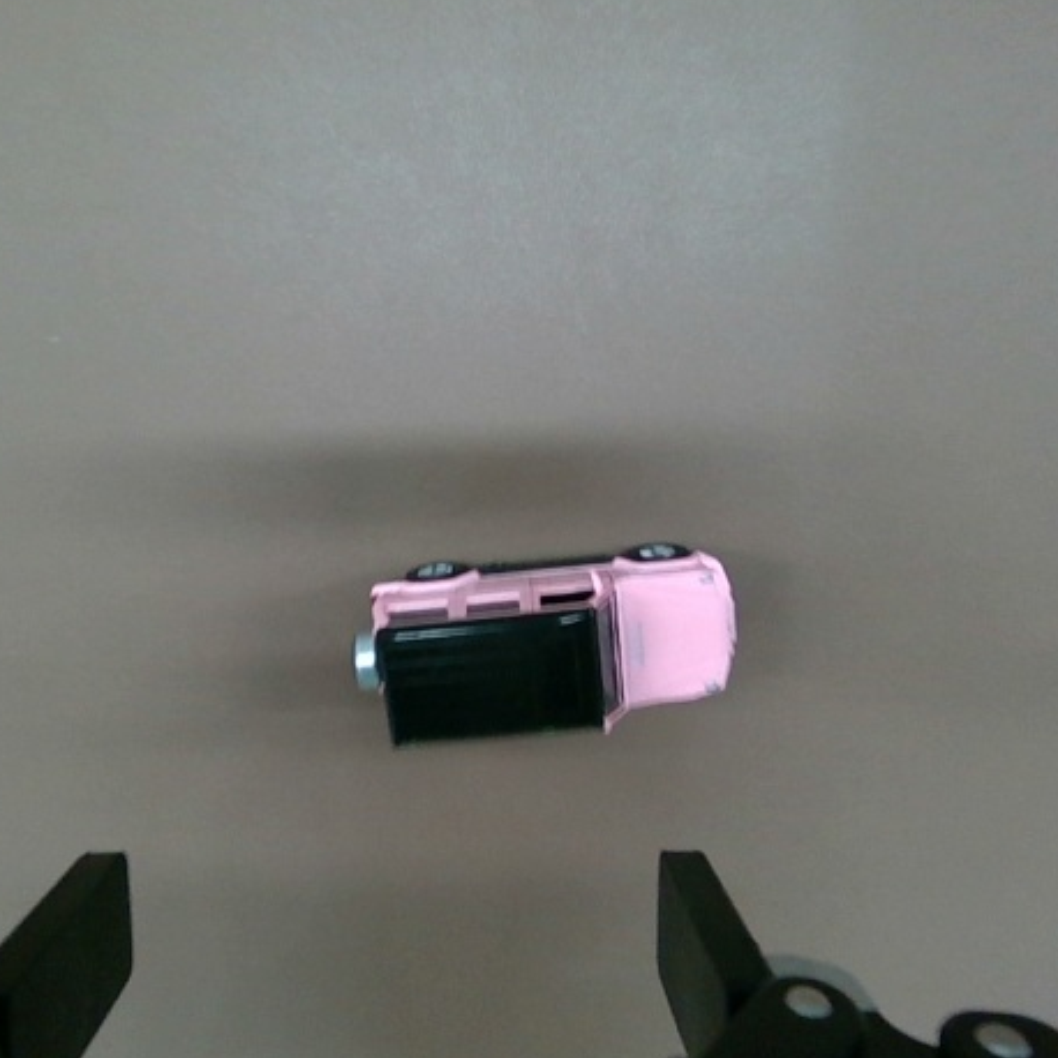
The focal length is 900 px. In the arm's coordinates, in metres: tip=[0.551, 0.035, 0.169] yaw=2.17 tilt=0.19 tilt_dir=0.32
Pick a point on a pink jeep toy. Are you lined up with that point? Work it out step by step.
Pink jeep toy: pixel (483, 650)
Spot straight below the gripper: (446, 586)
Gap right in the picture ≈ 0.013 m
Gap up in the picture ≈ -0.013 m
Picture right, in the arm's axes = (cos(yaw), sin(yaw)) = (cos(2.17), sin(2.17)) = (-0.564, 0.826)
Picture up, in the arm's axes = (-sin(yaw), cos(yaw)) = (-0.826, -0.564)
Move = gap right × picture right + gap up × picture up = 0.013 × (-0.564, 0.826) + (-0.013) × (-0.826, -0.564) = (0.003, 0.018) m
New position = tip + move = (0.551, 0.035) + (0.003, 0.018) = (0.554, 0.053) m
Length of the move = √(0.003² + 0.018²) = 0.018 m
Lined up (within 0.02 m)? 0.018 < 0.02, so yes
